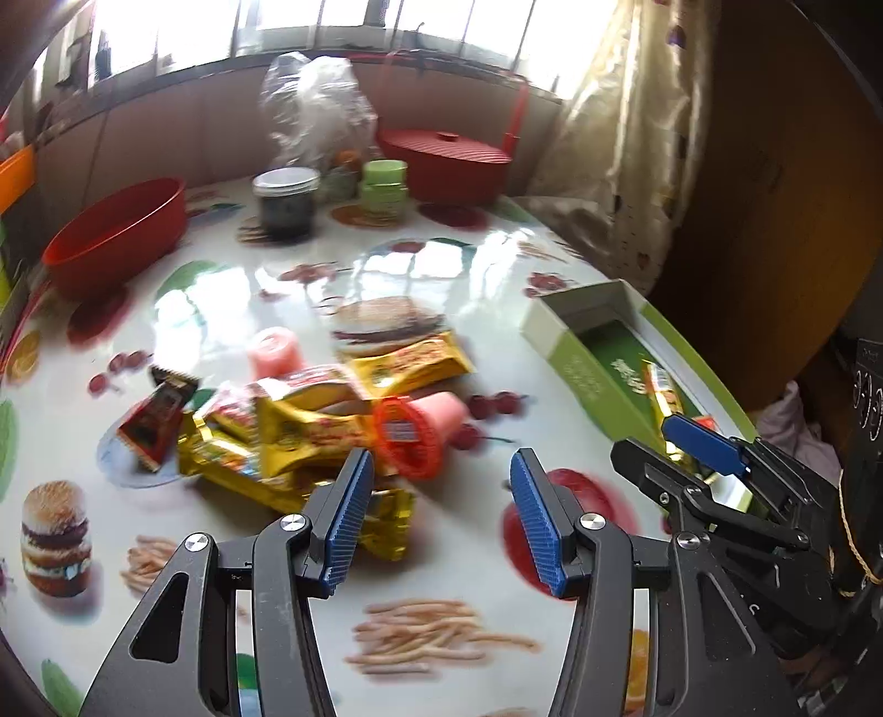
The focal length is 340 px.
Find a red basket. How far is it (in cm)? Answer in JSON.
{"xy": [452, 167], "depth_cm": 40.0}
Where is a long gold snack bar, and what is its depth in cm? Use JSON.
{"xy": [434, 359], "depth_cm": 21.4}
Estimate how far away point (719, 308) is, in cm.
70.4
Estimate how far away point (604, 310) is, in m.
0.329
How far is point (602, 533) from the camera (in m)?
0.069
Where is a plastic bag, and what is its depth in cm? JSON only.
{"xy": [317, 110], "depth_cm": 30.9}
